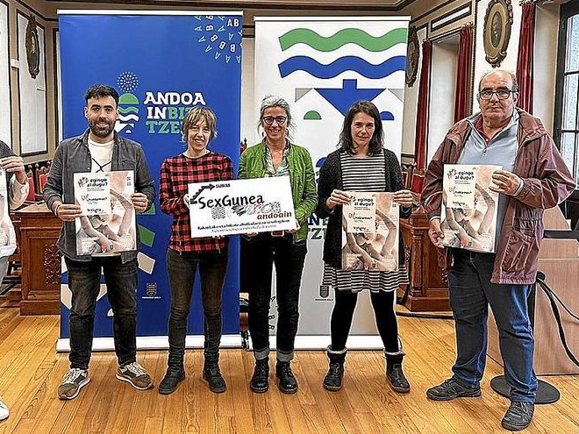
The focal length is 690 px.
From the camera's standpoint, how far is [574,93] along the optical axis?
20.8 feet

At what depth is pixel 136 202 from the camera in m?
3.24

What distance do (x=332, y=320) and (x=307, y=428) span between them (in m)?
0.62

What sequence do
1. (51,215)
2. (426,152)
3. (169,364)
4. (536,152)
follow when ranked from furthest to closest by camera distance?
(426,152) > (51,215) > (169,364) > (536,152)

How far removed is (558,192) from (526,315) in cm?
59

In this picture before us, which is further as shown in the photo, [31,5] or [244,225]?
[31,5]

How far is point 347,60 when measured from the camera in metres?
4.13

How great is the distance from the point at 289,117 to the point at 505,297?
1.30m

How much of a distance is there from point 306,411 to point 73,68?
2289mm

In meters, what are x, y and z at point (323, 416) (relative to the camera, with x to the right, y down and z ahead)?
(0.16, 0.94, 3.25)

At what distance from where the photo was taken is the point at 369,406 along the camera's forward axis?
3.38 metres

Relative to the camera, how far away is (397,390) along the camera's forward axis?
3568 mm

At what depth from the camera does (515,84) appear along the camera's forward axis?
9.78 feet

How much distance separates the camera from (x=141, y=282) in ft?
13.5

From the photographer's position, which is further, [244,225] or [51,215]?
[51,215]

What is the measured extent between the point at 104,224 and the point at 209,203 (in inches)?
19.8

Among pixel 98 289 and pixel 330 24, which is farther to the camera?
pixel 330 24

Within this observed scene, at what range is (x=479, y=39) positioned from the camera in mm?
7586

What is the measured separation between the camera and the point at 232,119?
4.03 m

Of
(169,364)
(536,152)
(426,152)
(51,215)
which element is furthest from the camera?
(426,152)

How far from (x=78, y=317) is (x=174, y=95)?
4.62ft

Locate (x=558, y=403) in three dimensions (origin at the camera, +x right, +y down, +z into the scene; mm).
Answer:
(1321, 920, 3443)

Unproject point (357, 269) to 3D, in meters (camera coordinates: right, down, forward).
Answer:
(0.33, 0.26, 3.39)
